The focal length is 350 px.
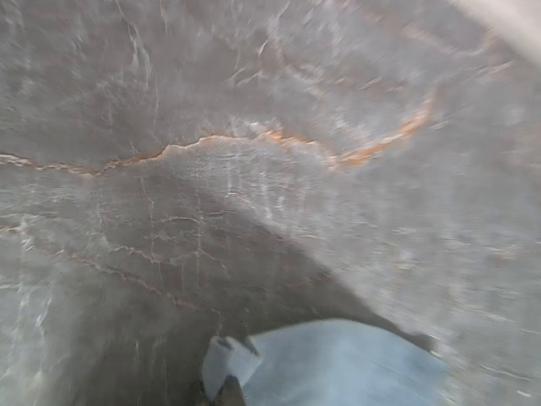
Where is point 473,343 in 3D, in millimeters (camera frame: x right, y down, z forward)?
(127, 84, 250)

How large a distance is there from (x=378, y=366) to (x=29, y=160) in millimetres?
206

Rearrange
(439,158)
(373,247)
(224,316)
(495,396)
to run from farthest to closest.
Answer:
(495,396) > (439,158) > (373,247) > (224,316)

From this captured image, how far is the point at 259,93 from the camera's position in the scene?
0.578 feet

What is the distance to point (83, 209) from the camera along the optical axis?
0.140 meters

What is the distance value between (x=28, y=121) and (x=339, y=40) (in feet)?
0.519

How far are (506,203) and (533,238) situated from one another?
36 millimetres

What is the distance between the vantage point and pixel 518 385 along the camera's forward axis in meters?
0.271

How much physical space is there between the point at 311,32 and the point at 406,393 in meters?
0.199

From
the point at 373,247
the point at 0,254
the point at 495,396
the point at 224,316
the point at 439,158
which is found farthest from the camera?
the point at 495,396

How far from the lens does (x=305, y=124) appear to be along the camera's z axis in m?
0.189

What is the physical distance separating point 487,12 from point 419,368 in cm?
21.3

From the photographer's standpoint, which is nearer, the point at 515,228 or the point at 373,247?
the point at 373,247

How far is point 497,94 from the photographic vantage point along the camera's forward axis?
0.254 m

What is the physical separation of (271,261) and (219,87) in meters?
0.084

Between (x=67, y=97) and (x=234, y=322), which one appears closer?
(x=67, y=97)

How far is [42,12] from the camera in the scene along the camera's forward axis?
0.429 feet

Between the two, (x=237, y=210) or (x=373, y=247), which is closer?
(x=237, y=210)

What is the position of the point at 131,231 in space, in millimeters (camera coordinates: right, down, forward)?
(-62, 12, 149)

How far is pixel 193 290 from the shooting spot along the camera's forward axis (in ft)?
0.534

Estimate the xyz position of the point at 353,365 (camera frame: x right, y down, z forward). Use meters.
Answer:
(0.044, 0.084, 0.204)

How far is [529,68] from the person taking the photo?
0.882 feet

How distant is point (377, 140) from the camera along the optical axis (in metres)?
0.210
